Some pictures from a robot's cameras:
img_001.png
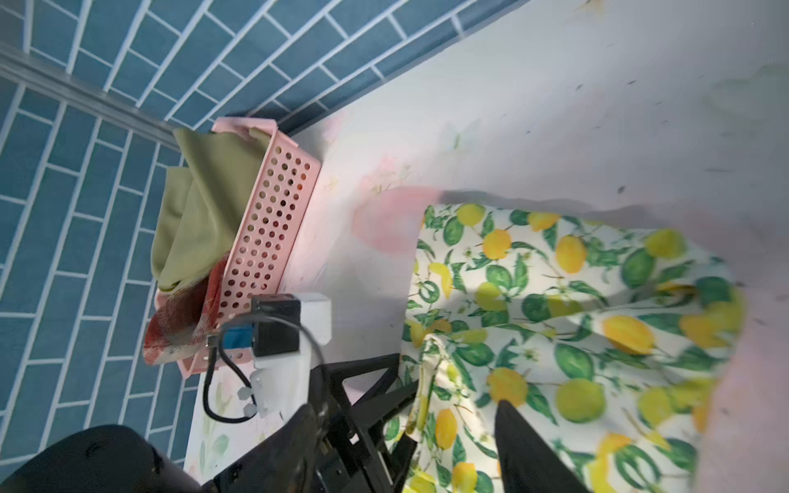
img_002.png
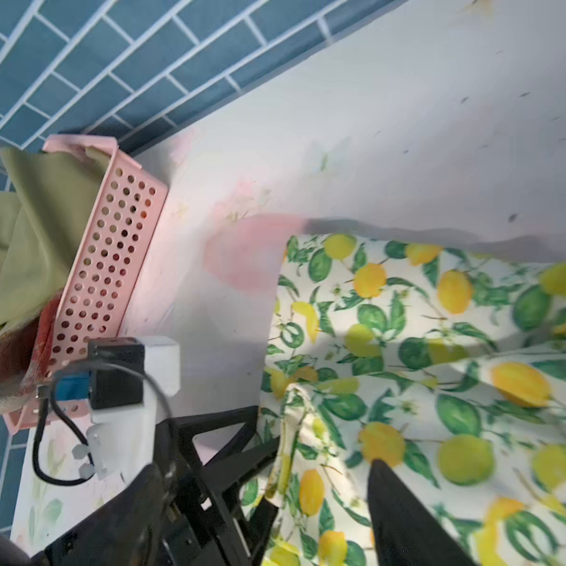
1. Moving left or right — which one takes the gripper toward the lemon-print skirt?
right
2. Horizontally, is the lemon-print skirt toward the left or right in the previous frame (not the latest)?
right
